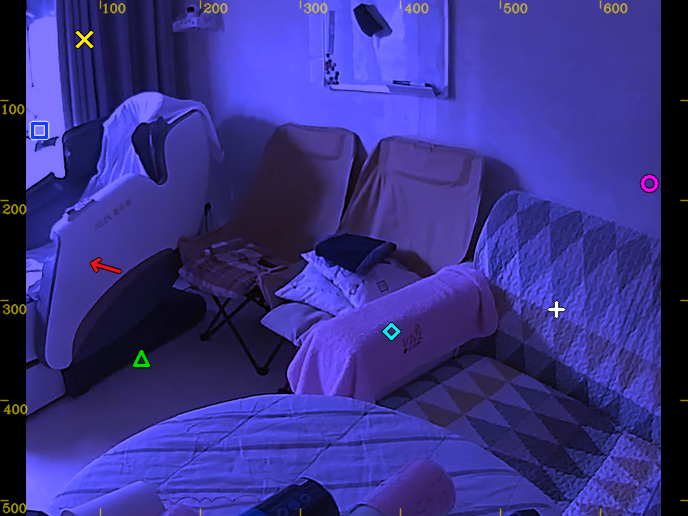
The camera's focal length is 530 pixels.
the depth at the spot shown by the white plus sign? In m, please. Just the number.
1.36
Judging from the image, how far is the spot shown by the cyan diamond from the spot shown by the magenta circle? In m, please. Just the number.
0.88
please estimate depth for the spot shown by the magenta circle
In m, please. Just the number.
1.32
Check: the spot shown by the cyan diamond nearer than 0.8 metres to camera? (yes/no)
no
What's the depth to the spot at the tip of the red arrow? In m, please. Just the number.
1.71
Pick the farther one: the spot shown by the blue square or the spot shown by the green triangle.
spot shown by the blue square
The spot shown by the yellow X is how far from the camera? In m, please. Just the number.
2.29
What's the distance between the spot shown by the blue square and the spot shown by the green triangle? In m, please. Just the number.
1.47
